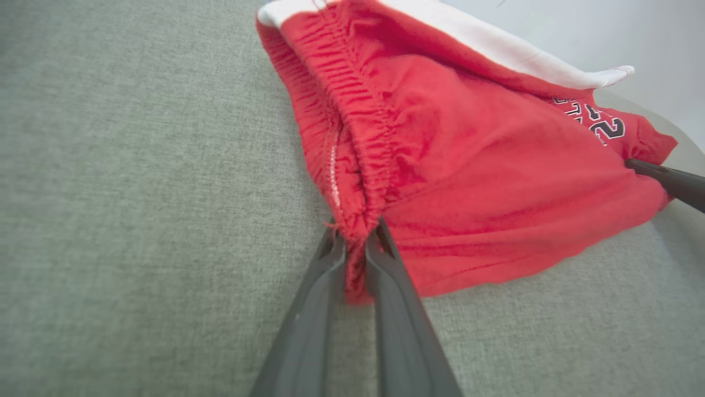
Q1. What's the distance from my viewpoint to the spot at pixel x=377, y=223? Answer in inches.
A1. Depth: 3.5in.

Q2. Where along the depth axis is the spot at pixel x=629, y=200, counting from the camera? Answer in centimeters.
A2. Its depth is about 15.0cm.

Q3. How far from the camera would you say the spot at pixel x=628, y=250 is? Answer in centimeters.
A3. The camera is 14.4cm from the spot at pixel x=628, y=250.

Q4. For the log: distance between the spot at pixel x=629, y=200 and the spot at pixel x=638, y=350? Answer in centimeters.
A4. ~8.2cm

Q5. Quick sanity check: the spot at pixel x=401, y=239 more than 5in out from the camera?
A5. No

